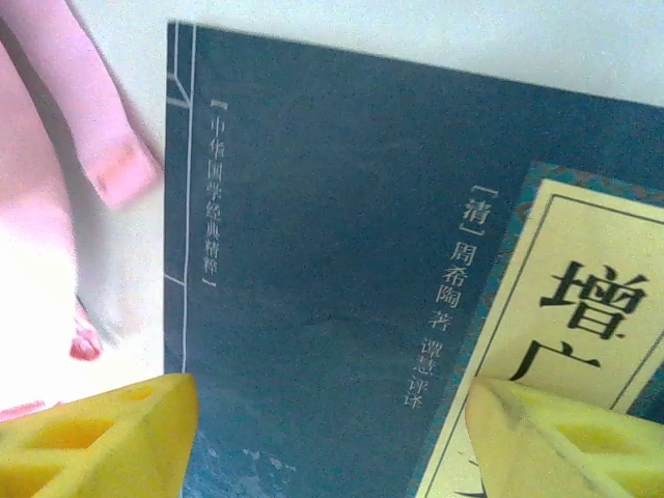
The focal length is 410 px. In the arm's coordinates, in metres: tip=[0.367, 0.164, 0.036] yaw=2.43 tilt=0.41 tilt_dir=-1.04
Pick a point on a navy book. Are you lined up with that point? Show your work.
Navy book: pixel (332, 270)
Where the gripper would land: (349, 373)
Error right in the image ~ -0.004 m
Error up in the image ~ 0.028 m
Image right, in the arm's axes = (cos(yaw), sin(yaw)) = (cos(2.43), sin(2.43)) = (-0.757, 0.653)
Image up, in the arm's axes = (-sin(yaw), cos(yaw)) = (-0.653, -0.757)
Move = error right * image right + error up * image up = -0.004 * (-0.757, 0.653) + 0.028 * (-0.653, -0.757) = (-0.015, -0.024) m
Target = tip + move = (0.367, 0.164) + (-0.015, -0.024) = (0.352, 0.140) m
Distance to move = sqrt((-0.015)**2 + (-0.024)**2) = 0.028 m
Lined up (within 0.02 m)? 0.028 >= 0.02, so no
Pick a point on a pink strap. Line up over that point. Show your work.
Pink strap: pixel (116, 158)
Where the gripper would land: (349, 373)
Error right in the image ~ -0.074 m
Error up in the image ~ 0.049 m
Image right, in the arm's axes = (cos(yaw), sin(yaw)) = (cos(2.43), sin(2.43)) = (-0.757, 0.653)
Image up, in the arm's axes = (-sin(yaw), cos(yaw)) = (-0.653, -0.757)
Move = error right * image right + error up * image up = -0.074 * (-0.757, 0.653) + 0.049 * (-0.653, -0.757) = (0.024, -0.085) m
Target = tip + move = (0.367, 0.164) + (0.024, -0.085) = (0.391, 0.079) m
Distance to move = sqrt(0.024**2 + (-0.085)**2) = 0.088 m
Lined up already (within 0.02 m)? 0.088 >= 0.02, so no
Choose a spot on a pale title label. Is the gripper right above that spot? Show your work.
Pale title label: pixel (590, 311)
Where the gripper would land: (349, 373)
Error right in the image ~ 0.048 m
Error up in the image ~ 0.026 m
Image right, in the arm's axes = (cos(yaw), sin(yaw)) = (cos(2.43), sin(2.43)) = (-0.757, 0.653)
Image up, in the arm's axes = (-sin(yaw), cos(yaw)) = (-0.653, -0.757)
Move = error right * image right + error up * image up = 0.048 * (-0.757, 0.653) + 0.026 * (-0.653, -0.757) = (-0.053, 0.012) m
Target = tip + move = (0.367, 0.164) + (-0.053, 0.012) = (0.314, 0.176) m
Distance to move = sqrt((-0.053)**2 + 0.012**2) = 0.054 m
Lined up (within 0.02 m)? 0.054 >= 0.02, so no
